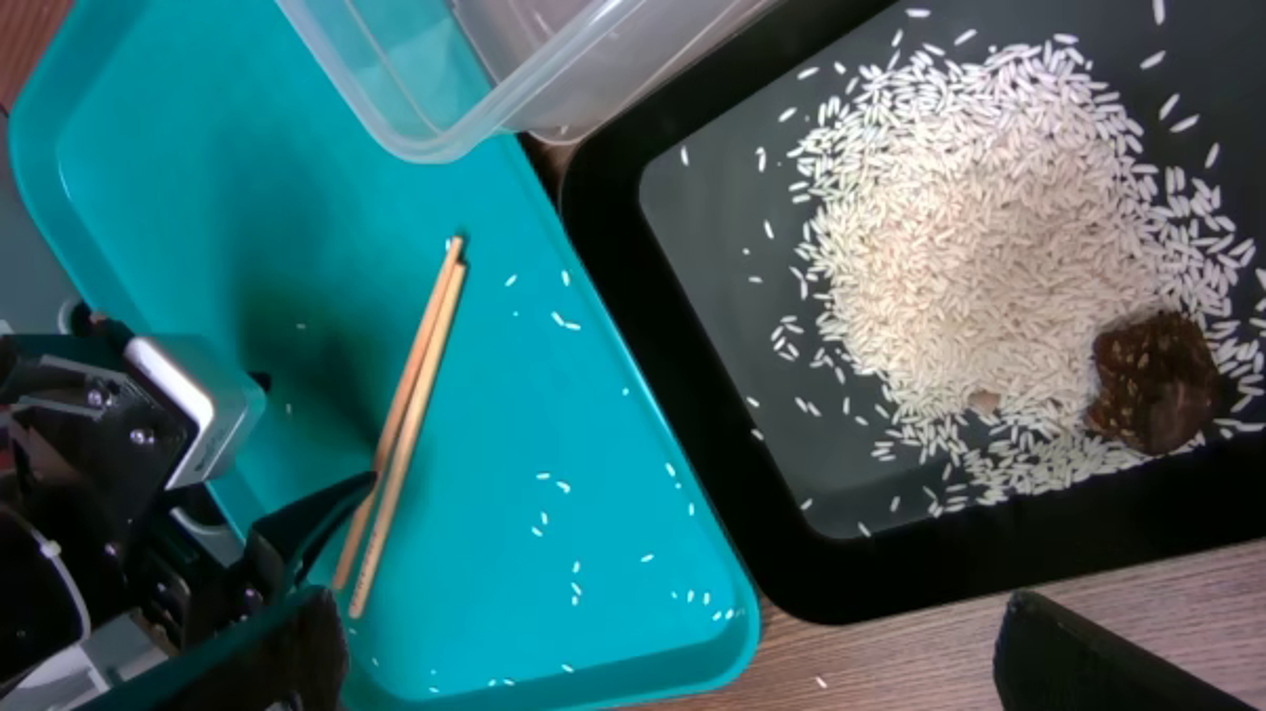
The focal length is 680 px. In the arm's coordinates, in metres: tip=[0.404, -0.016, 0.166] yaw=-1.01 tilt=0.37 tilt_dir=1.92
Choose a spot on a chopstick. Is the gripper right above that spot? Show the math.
Chopstick: pixel (455, 242)
Spot straight below the gripper: (838, 323)
Error right in the picture ≈ -0.163 m
Error up in the picture ≈ 0.017 m
Picture right, in the arm's axes = (cos(yaw), sin(yaw)) = (cos(-1.01), sin(-1.01)) = (0.532, -0.847)
Picture up, in the arm's axes = (-sin(yaw), cos(yaw)) = (0.847, 0.532)
Move = error right * picture right + error up * picture up = -0.163 * (0.532, -0.847) + 0.017 * (0.847, 0.532) = (-0.072, 0.147) m
New position = tip + move = (0.404, -0.016) + (-0.072, 0.147) = (0.332, 0.131) m
Distance to move = sqrt((-0.072)^2 + 0.147^2) = 0.164 m
Lined up (within 0.02 m)? 0.164 >= 0.02, so no
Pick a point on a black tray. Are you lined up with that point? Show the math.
Black tray: pixel (1235, 493)
Spot straight below the gripper: (838, 323)
Error right in the picture ≈ 0.124 m
Error up in the picture ≈ -0.039 m
Picture right, in the arm's axes = (cos(yaw), sin(yaw)) = (cos(-1.01), sin(-1.01)) = (0.532, -0.847)
Picture up, in the arm's axes = (-sin(yaw), cos(yaw)) = (0.847, 0.532)
Move = error right * picture right + error up * picture up = 0.124 * (0.532, -0.847) + (-0.039) * (0.847, 0.532) = (0.033, -0.126) m
New position = tip + move = (0.404, -0.016) + (0.033, -0.126) = (0.437, -0.142) m
Distance to move = sqrt(0.033^2 + (-0.126)^2) = 0.130 m
Lined up (within 0.02 m)? 0.130 >= 0.02, so no
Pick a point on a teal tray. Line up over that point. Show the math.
Teal tray: pixel (240, 224)
Spot straight below the gripper: (838, 323)
Error right in the picture ≈ -0.297 m
Error up in the picture ≈ 0.018 m
Picture right, in the arm's axes = (cos(yaw), sin(yaw)) = (cos(-1.01), sin(-1.01)) = (0.532, -0.847)
Picture up, in the arm's axes = (-sin(yaw), cos(yaw)) = (0.847, 0.532)
Move = error right * picture right + error up * picture up = -0.297 * (0.532, -0.847) + 0.018 * (0.847, 0.532) = (-0.143, 0.261) m
New position = tip + move = (0.404, -0.016) + (-0.143, 0.261) = (0.261, 0.245) m
Distance to move = sqrt((-0.143)^2 + 0.261^2) = 0.298 m
Lined up before the move (within 0.02 m)? 0.298 >= 0.02, so no
